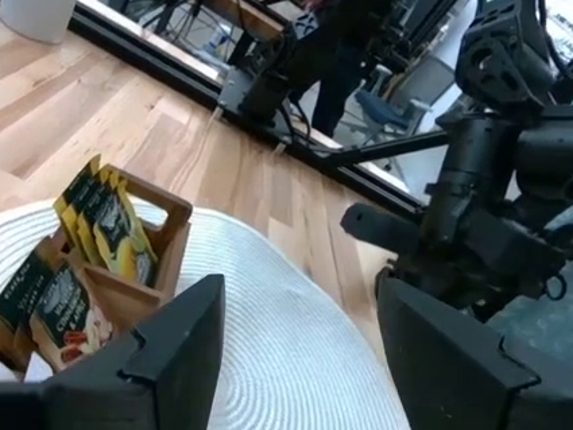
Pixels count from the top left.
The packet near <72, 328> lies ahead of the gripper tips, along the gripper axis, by 9.0 centimeters.
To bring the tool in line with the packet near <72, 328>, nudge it left.
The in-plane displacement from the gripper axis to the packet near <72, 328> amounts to 11.0 centimeters to the left and 6.9 centimeters down.
